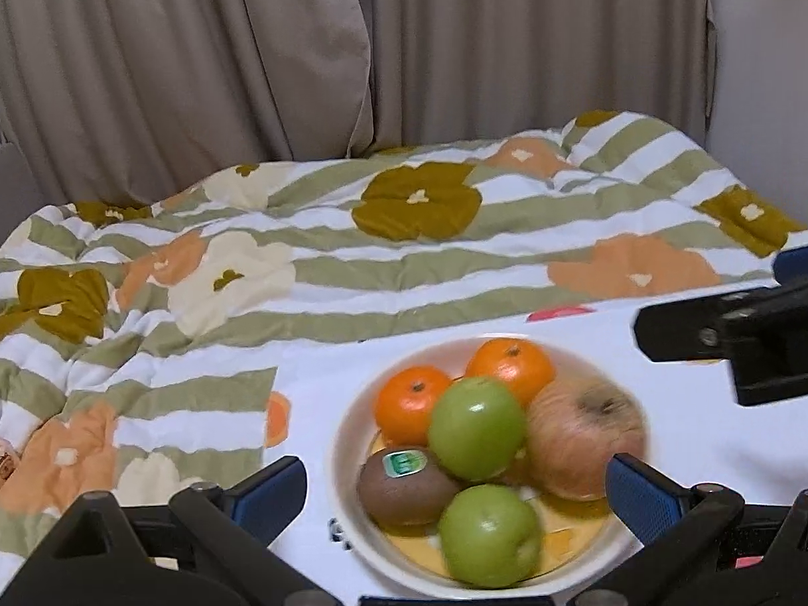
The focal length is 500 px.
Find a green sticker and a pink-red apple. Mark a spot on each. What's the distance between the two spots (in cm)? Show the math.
Green sticker: at (404, 463), depth: about 26.4 cm
Pink-red apple: at (586, 436), depth: about 24.3 cm
Offset across the image: about 9.6 cm
Depth offset = 26.4 - 24.3 = 2.1 cm
Total distance = sqrt(offset across the image^2 + depth offset^2) = sqrt(9.6^2 + 2.1^2) = 9.8 cm
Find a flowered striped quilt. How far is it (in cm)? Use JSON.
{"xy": [397, 241], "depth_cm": 89.6}
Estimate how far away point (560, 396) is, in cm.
26.1
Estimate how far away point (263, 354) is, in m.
0.699
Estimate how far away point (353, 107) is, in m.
1.068
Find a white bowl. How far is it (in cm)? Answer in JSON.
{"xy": [357, 413], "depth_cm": 31.6}
